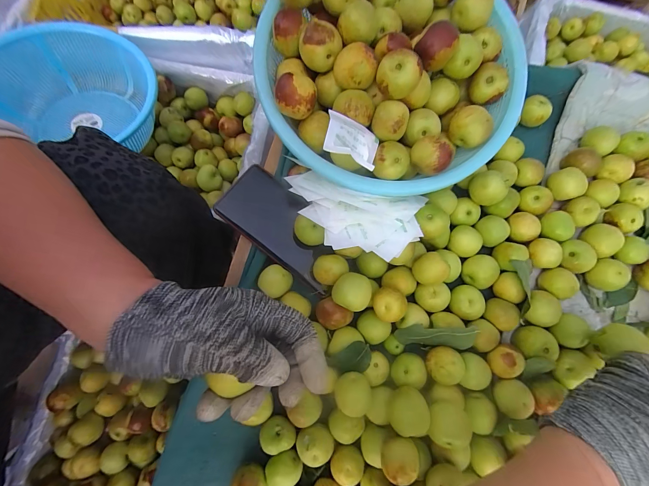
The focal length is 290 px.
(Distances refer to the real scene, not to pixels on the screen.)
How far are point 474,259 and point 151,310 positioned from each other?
12.14 inches

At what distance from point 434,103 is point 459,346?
24.7 centimetres

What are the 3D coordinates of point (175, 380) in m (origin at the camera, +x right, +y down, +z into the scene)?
(-0.227, 0.210, 0.444)

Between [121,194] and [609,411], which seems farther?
[121,194]

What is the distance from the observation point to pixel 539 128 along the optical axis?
0.372 meters

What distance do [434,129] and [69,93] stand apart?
0.657 metres

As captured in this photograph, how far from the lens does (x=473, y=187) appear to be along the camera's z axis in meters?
0.317

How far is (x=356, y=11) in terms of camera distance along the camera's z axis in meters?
0.257

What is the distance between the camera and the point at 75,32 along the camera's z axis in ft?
1.569

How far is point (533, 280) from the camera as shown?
332 millimetres

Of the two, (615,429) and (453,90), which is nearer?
(615,429)

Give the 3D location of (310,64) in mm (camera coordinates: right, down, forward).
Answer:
(-13, -172, 281)

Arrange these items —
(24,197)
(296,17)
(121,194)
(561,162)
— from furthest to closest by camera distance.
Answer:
(561,162) > (296,17) > (121,194) > (24,197)

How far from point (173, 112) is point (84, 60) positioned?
15.9 centimetres

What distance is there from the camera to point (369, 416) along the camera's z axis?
0.963ft

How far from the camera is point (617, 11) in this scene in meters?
0.548

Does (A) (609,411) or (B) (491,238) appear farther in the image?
(B) (491,238)

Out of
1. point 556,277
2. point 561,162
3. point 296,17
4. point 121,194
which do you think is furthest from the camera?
point 561,162

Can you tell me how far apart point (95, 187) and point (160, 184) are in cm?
5.1

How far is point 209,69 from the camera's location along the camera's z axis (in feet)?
1.738

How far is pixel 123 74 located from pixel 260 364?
61.5 centimetres

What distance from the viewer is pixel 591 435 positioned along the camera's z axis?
18.7 cm

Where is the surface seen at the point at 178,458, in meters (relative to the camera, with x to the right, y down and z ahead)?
(-0.148, 0.219, 0.296)
